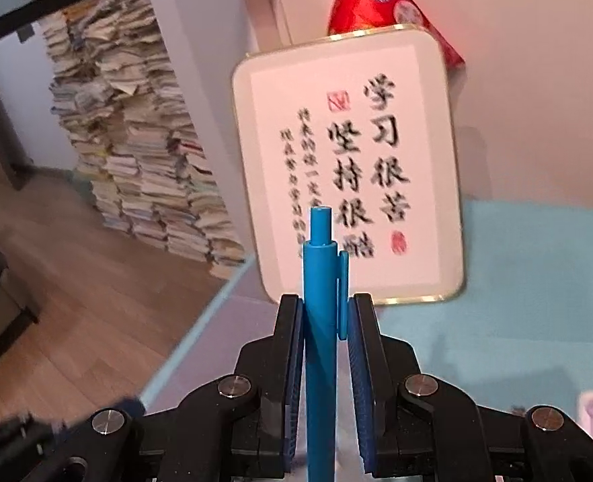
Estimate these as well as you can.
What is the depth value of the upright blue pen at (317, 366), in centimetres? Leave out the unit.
12.2
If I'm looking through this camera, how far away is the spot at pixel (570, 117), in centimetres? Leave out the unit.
48.0
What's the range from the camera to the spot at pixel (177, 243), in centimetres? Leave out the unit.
139.4
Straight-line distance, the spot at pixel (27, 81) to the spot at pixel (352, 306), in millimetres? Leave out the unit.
2716
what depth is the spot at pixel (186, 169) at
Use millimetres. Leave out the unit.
1101
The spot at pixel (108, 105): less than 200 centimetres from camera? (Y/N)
Y.
